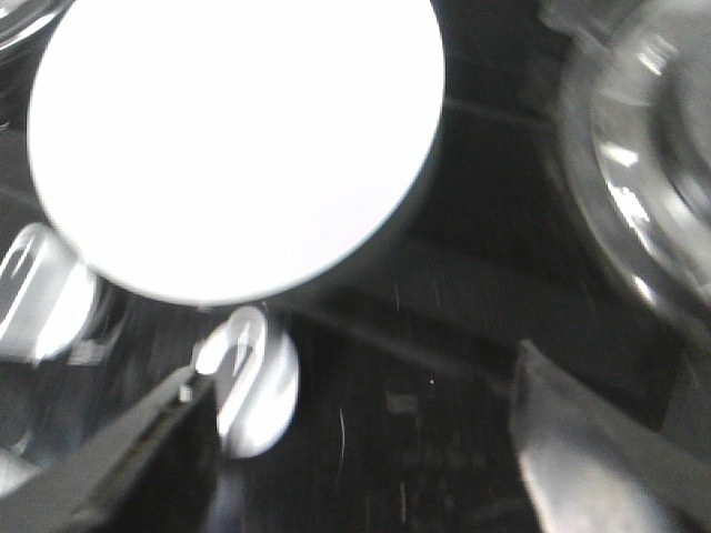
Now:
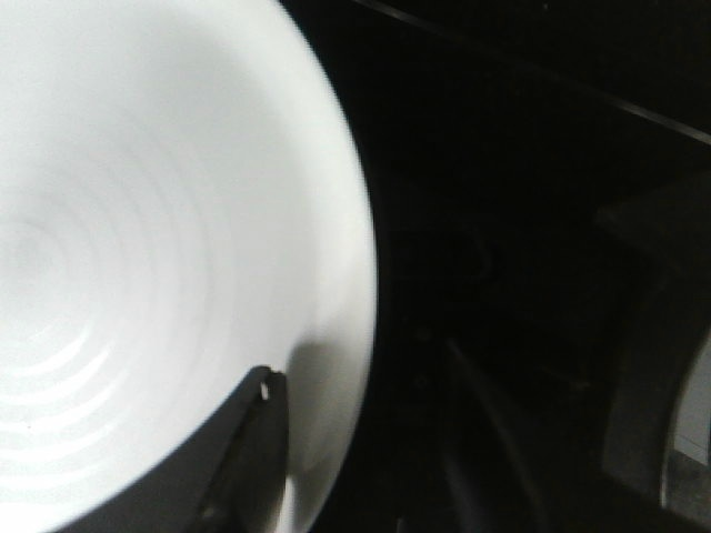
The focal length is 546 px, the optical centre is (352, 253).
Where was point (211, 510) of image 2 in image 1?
on the gripper
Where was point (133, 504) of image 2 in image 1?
on the gripper
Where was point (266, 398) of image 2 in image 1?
on the gripper
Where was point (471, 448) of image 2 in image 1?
on the gripper
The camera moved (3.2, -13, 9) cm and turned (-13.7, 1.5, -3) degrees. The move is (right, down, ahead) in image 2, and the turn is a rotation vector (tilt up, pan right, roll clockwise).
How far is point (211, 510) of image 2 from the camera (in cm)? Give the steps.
In image 1: it moves with the camera, so can't triangulate
Depth ≈ 6.6 cm
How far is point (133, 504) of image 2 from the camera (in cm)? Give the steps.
In image 1: it moves with the camera, so can't triangulate
Depth ≈ 6.7 cm
